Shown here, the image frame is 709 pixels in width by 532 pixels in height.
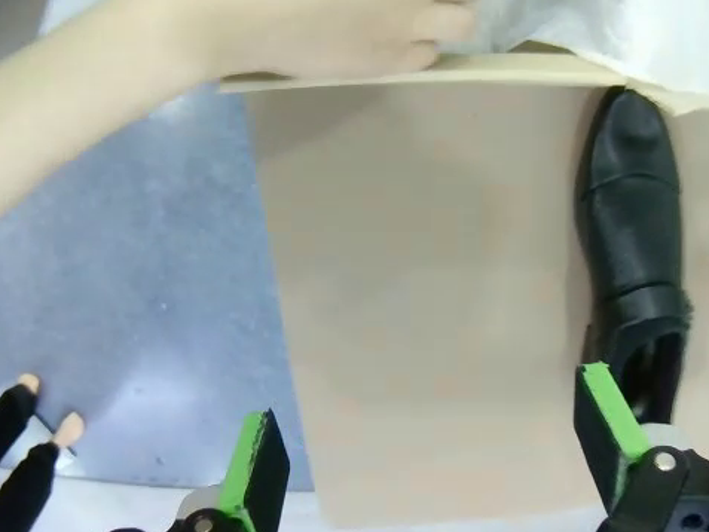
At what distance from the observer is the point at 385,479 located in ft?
1.646

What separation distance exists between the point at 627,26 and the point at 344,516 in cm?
50.7

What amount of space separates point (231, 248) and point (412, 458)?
101.2 cm

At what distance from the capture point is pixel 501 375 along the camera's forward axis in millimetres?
451

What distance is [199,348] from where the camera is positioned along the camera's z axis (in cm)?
153.2

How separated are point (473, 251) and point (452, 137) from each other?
3.55 inches

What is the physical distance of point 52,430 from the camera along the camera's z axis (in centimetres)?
171.0

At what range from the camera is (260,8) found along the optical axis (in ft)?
0.622

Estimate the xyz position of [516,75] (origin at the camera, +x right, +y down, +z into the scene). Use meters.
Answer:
(0.079, -0.092, 0.243)

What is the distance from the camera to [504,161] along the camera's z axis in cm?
38.2

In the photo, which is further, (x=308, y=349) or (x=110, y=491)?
(x=110, y=491)

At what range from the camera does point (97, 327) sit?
153.9cm

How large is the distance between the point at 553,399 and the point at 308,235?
265mm

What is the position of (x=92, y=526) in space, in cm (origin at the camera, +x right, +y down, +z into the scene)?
(-109.7, 110.3, 190.5)

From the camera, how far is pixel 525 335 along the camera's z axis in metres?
0.436

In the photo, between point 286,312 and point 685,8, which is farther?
point 286,312

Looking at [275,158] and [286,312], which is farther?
[286,312]
